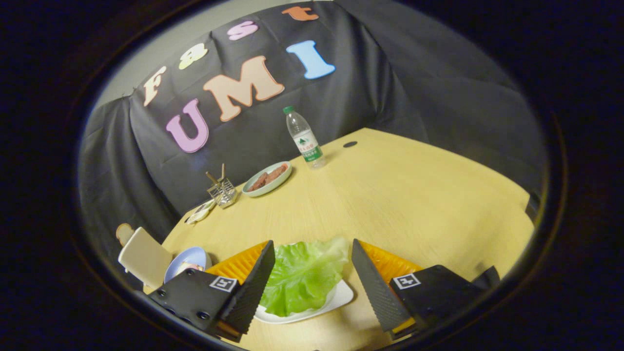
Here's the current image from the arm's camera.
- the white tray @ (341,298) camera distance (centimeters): 12.8
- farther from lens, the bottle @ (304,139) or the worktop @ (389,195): bottle
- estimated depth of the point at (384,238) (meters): 0.190
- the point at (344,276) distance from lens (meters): 0.161
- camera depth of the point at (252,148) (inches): 31.5
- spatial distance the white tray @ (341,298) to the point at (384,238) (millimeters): 108
